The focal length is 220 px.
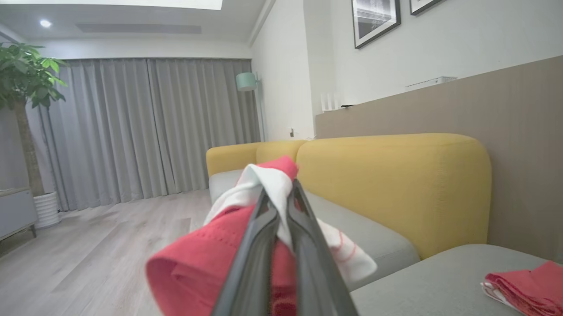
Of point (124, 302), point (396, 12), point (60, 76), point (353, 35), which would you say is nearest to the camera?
point (124, 302)

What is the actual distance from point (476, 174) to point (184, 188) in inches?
135.18

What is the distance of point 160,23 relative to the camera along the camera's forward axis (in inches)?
110.50

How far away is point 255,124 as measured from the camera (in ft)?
12.246

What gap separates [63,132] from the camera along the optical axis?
2.770 meters

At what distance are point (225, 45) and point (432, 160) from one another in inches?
140.06

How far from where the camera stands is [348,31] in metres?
1.755

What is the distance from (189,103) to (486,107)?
341.8 centimetres

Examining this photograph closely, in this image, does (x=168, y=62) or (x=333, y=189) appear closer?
(x=333, y=189)

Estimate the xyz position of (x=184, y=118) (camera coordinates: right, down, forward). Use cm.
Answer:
(-148.6, -59.7, 331.7)

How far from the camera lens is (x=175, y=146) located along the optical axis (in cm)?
328.0

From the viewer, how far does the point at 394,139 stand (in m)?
0.899

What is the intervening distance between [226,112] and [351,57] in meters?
2.302

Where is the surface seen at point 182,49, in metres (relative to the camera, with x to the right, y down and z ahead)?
(-1.468, -1.610, 3.231)

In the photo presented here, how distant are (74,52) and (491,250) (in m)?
4.270

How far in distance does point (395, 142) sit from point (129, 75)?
3.572m

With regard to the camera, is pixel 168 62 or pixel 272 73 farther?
pixel 168 62

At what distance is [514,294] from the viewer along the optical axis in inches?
13.14

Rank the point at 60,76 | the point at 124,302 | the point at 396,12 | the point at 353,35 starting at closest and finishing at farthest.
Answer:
the point at 124,302, the point at 396,12, the point at 353,35, the point at 60,76

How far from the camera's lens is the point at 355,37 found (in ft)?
5.309

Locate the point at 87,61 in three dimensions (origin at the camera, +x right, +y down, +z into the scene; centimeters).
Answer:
(-261.9, -131.1, 285.6)

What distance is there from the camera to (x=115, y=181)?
3.000 m

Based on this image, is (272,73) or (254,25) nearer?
(272,73)
